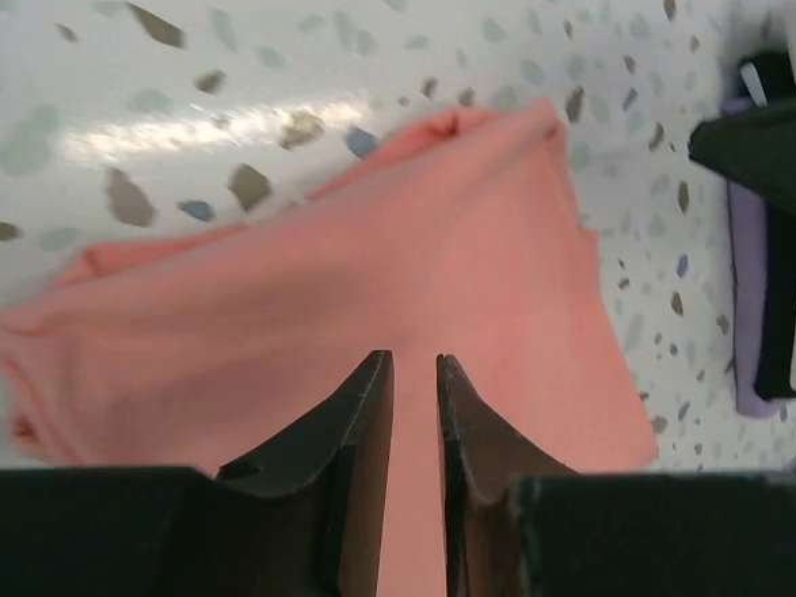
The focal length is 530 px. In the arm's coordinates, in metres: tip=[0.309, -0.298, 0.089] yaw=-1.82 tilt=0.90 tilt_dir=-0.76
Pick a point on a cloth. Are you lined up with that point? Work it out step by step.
Cloth: pixel (176, 352)
Where the gripper would land if lowered straight down: (335, 328)
Offset right in the picture ≈ -0.054 m
Offset up in the picture ≈ -0.002 m
Picture right, in the arm's axes = (cos(yaw), sin(yaw)) = (cos(-1.82), sin(-1.82)) = (-0.247, -0.969)
Picture up, in the arm's axes = (-sin(yaw), cos(yaw)) = (0.969, -0.247)
Move = offset right × picture right + offset up × picture up = -0.054 × (-0.247, -0.969) + (-0.002) × (0.969, -0.247) = (0.011, 0.053) m
Target = tip + move = (0.309, -0.298) + (0.011, 0.053) = (0.320, -0.245) m
Length of the move = √(0.011² + 0.053²) = 0.054 m
Lined up (within 0.02 m)? 0.054 ≥ 0.02, so no
